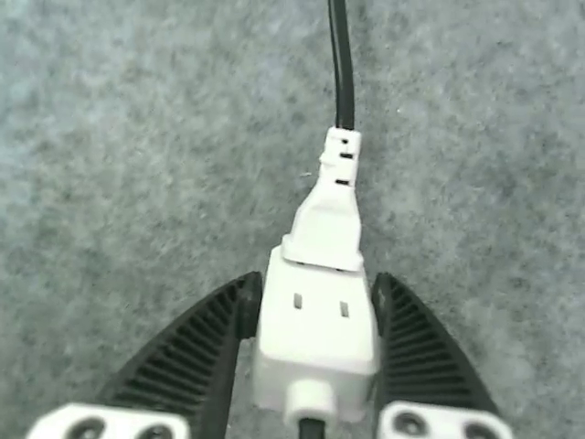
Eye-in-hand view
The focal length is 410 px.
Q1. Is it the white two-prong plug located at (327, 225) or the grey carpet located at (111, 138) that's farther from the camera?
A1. The grey carpet.

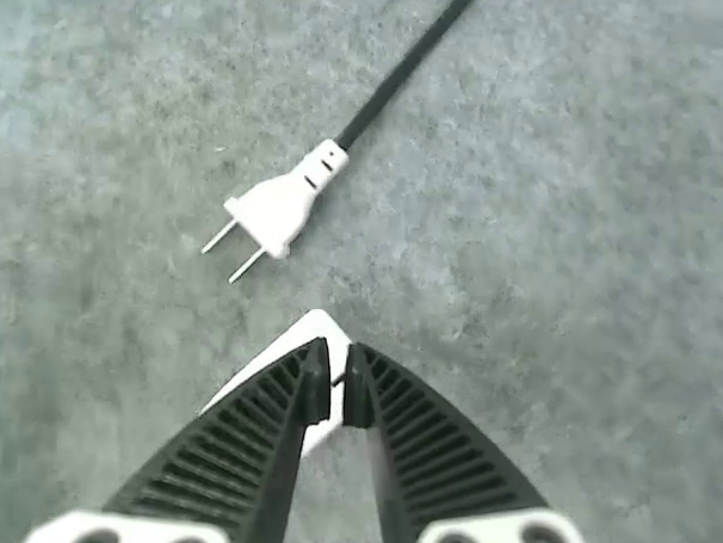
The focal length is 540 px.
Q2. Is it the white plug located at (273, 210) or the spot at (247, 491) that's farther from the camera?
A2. The white plug located at (273, 210).

